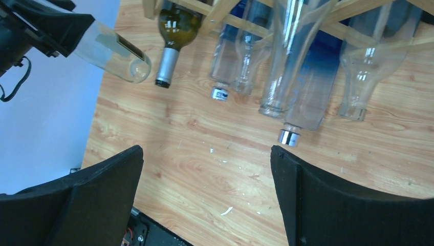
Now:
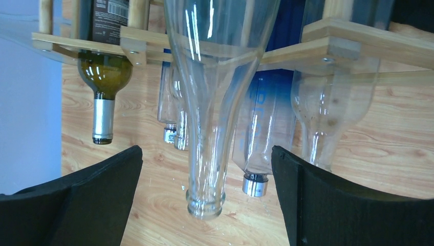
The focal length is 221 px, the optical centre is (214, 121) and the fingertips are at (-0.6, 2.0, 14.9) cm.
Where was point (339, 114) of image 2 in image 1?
[381, 59]
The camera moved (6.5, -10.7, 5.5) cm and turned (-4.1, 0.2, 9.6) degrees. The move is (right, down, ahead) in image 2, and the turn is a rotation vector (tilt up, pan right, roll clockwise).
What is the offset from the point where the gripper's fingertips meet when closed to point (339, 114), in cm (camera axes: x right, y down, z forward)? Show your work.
Same point in image 1: (381, 59)
Lens distortion: small
Corrected for the turn = (381, 59) rotated by (4.1, -0.2, -9.6) degrees = (370, 14)
Disparity in y = 14 − 114 = -100 px
Pixels from centre = 14 − 121 = -107 px
Depth = (focal length × move down − pixels from centre × move ahead) ÷ disparity = (221 × (-10.7) − (-107) × 5.5) ÷ (-100) = (-2364.7 − (-588.5)) ÷ (-100) = -1776.2 ÷ (-100) = 17.8 cm
Right of the camera = (x − centre x) × depth ÷ focal length = (339 − 214) × 17.8 ÷ 221 = 10.1 cm
Down from the camera = (y − centre y) × depth ÷ focal length = (114 − 121) × 17.8 ÷ 221 = -0.6 cm
Offset = (right, down, depth) − fingertips = (10.1, -0.6, 17.8) − (-0.6, 2.0, 14.9) = (10.7, -2.6, 2.9) cm
If I closed now, would that point be between the fingertips? no
